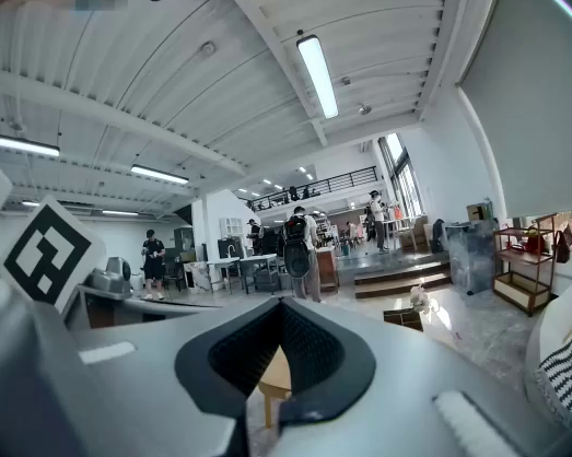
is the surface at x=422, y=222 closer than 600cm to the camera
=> Yes
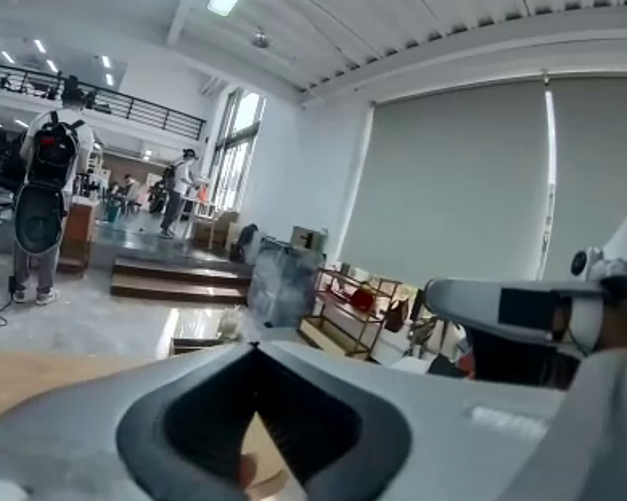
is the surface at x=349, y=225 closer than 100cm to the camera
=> No
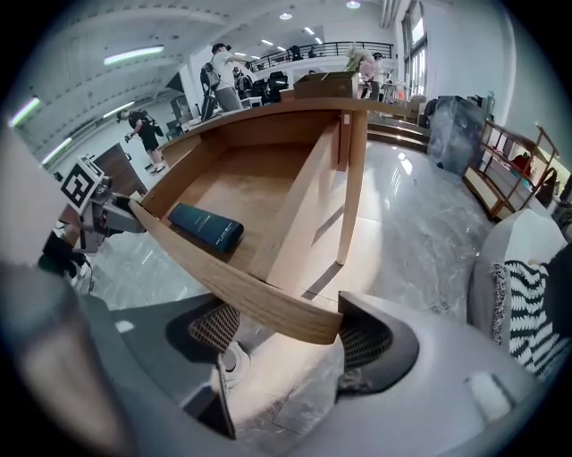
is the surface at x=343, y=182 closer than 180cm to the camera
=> Yes
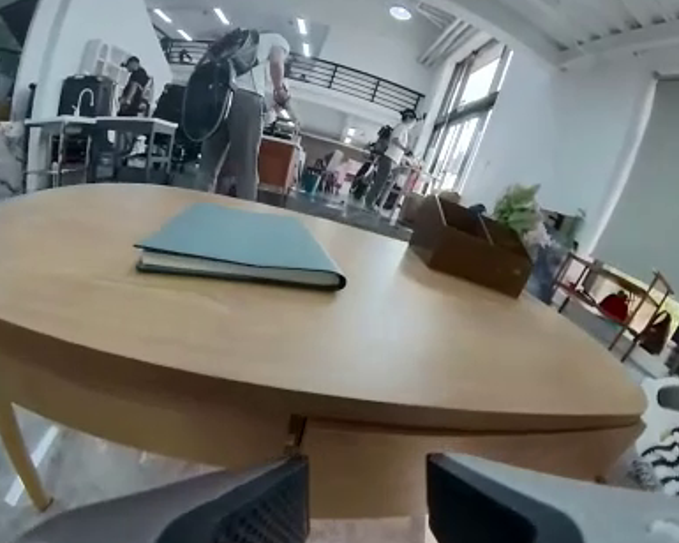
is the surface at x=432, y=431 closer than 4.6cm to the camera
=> No
